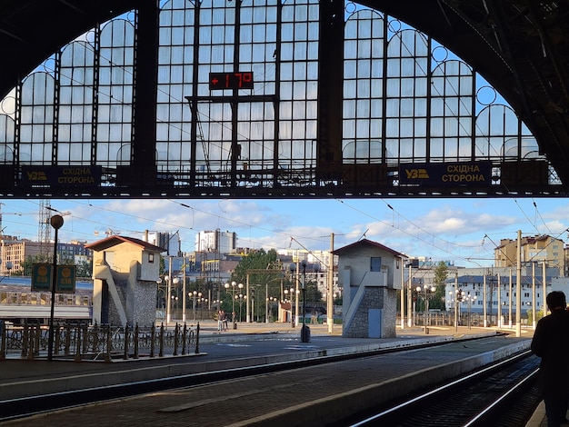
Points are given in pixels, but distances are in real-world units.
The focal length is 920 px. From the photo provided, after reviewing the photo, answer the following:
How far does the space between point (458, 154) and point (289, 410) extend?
90.1 feet

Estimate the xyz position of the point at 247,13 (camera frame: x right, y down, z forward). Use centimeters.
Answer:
(-170, -928, 4259)

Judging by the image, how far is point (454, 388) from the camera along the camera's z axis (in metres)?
23.9

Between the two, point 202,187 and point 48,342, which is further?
point 202,187

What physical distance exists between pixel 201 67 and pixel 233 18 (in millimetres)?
2753

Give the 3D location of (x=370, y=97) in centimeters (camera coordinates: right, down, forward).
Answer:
(385, -519, 4122)

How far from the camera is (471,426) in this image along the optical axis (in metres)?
16.0

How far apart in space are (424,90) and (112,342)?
1926 cm

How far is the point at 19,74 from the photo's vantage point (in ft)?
145

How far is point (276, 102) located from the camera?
136 feet

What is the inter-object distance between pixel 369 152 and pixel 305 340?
10.2 metres

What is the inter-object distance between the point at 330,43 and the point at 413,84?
423 centimetres

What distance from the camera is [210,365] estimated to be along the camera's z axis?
27.3 m

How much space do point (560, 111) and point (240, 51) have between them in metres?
18.3

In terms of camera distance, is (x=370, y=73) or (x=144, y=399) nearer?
(x=144, y=399)

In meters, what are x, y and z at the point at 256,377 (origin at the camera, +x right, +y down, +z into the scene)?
(-0.70, 4.16, 23.31)

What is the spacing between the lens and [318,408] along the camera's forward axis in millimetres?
15086

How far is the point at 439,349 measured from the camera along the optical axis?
4122 centimetres

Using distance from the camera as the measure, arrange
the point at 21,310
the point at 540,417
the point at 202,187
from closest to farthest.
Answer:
the point at 540,417
the point at 202,187
the point at 21,310

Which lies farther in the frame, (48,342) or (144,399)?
(48,342)

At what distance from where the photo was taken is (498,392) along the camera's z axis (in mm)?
24375

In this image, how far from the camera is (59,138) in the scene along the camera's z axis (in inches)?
1699

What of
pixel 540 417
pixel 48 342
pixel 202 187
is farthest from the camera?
pixel 202 187
